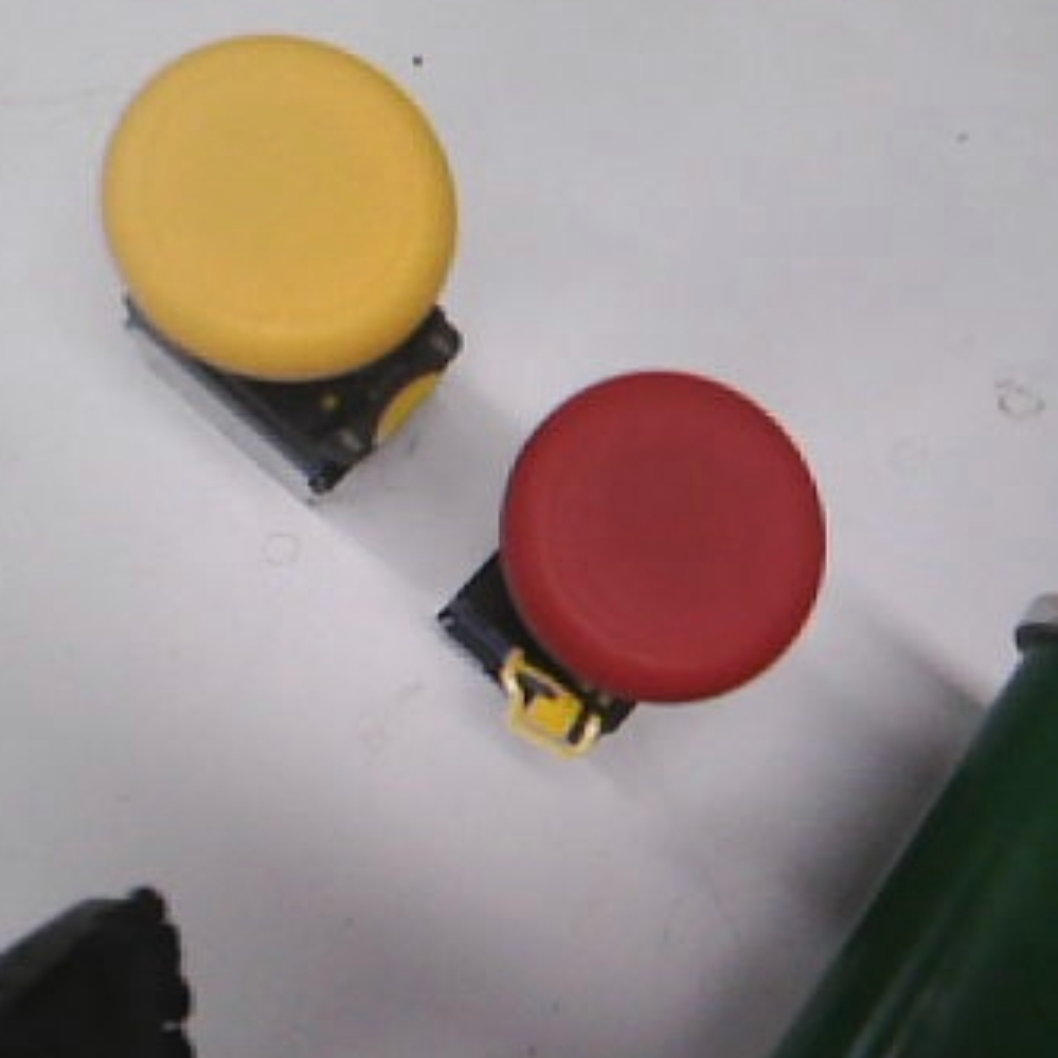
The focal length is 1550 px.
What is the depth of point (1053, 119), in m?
0.280
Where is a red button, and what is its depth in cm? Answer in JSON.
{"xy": [665, 516], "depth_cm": 17.8}
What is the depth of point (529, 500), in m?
0.175
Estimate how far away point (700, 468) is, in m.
0.180
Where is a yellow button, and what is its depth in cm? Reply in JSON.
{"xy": [278, 176], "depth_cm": 17.2}
